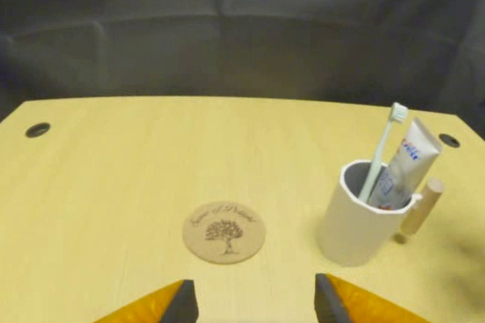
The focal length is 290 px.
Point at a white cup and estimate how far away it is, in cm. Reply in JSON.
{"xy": [358, 225], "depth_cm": 24.8}
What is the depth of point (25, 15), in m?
0.504
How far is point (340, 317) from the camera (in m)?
0.100
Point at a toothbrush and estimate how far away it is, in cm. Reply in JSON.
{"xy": [399, 111], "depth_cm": 24.4}
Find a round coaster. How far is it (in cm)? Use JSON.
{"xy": [226, 225], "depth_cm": 33.8}
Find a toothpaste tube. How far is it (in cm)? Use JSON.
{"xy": [399, 182], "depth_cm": 22.1}
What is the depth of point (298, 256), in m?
0.311
